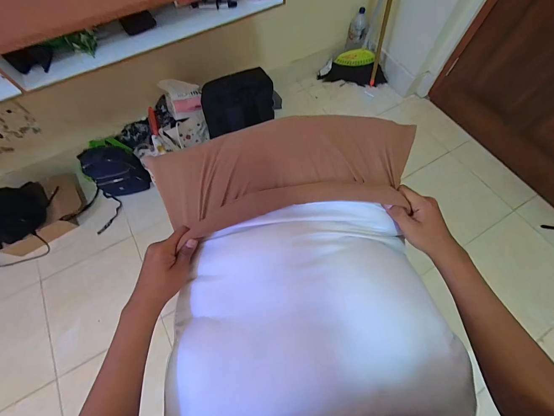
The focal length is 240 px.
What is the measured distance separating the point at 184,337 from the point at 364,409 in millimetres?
239

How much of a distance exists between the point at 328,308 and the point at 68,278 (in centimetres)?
118.1

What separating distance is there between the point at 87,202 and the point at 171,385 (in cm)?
114.4

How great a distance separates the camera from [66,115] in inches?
45.32

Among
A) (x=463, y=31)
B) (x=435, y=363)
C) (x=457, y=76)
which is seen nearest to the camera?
(x=435, y=363)

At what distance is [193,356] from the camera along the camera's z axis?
319 mm

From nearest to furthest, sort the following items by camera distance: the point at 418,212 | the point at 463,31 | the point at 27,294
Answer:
the point at 418,212 → the point at 27,294 → the point at 463,31

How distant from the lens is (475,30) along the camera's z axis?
3.477 ft

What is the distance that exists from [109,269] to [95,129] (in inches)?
29.57

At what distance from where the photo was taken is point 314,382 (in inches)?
10.84

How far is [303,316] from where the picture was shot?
30.4 cm

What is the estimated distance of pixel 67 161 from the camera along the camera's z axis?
3.928 feet

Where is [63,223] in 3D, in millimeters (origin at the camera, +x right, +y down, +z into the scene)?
(-926, 67, 1056)

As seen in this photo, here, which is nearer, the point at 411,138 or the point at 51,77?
the point at 411,138

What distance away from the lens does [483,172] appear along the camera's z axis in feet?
3.905

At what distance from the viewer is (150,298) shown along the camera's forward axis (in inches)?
13.19

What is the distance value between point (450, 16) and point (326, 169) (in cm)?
122.1

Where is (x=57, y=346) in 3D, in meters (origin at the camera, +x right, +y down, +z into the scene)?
(-0.829, 0.525, 0.921)

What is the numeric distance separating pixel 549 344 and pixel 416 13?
147.8 centimetres

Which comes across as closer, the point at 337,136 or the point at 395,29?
the point at 337,136

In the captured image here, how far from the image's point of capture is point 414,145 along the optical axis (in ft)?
4.366

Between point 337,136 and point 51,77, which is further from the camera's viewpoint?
point 51,77

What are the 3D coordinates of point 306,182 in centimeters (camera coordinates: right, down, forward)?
(4.6, -4.0, 38.1)
